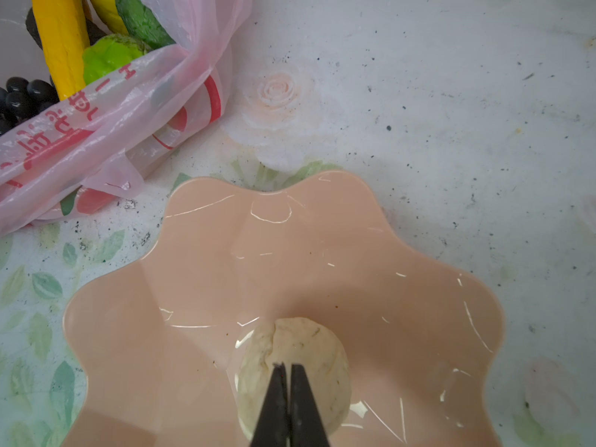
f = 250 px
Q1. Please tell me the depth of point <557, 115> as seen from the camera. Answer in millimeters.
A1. Approximately 222 millimeters.

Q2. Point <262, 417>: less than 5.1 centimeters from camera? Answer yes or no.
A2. No.

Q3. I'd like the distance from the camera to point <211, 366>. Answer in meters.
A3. Maybe 0.18 meters.

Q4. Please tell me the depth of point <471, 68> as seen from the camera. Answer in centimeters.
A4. I'd estimate 24 centimeters.

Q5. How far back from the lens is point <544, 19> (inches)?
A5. The depth is 10 inches.

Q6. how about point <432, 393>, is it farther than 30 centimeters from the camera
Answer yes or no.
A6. No.

